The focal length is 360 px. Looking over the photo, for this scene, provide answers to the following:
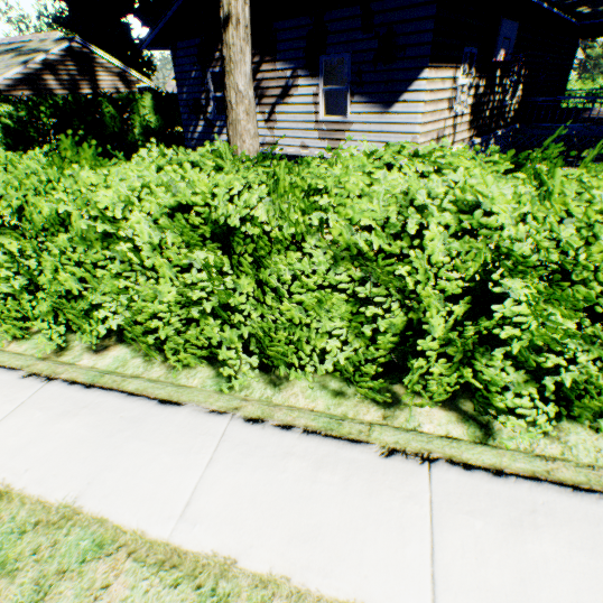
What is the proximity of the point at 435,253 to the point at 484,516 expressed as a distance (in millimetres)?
1917

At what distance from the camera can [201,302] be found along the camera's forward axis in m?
3.55

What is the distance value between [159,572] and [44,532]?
961 millimetres

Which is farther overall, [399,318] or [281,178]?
[399,318]

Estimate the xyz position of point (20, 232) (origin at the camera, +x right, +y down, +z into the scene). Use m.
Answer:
(-3.15, -0.77, 3.87)

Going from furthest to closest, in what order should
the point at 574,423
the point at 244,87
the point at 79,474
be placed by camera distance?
the point at 244,87, the point at 574,423, the point at 79,474

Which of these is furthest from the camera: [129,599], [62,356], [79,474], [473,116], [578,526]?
[473,116]

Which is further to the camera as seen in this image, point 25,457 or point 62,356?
point 62,356

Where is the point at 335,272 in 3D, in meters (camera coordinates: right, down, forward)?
(0.28, -0.25, 3.08)

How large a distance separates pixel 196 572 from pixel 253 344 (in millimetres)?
1857

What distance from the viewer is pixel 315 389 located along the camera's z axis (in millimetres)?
3878

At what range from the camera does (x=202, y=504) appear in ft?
8.87

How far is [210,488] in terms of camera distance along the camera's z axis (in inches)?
111

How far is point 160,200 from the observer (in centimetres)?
309

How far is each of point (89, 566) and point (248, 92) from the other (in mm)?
8362

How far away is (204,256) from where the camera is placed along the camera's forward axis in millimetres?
3272

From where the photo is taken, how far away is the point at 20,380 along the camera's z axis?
3.91 metres

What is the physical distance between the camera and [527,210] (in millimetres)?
2451

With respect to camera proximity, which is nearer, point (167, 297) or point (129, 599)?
point (129, 599)

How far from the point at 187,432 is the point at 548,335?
3066 millimetres

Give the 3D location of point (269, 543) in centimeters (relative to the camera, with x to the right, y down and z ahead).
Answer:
(-23, 167, 248)

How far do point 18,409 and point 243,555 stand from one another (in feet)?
9.24

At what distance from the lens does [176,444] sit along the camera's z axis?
3.17 m
